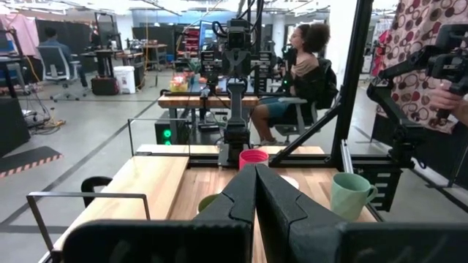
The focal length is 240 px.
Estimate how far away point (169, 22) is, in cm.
480.0
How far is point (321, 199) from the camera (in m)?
0.679
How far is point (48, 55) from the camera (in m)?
3.955
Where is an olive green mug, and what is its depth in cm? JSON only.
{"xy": [352, 201], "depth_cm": 56.8}
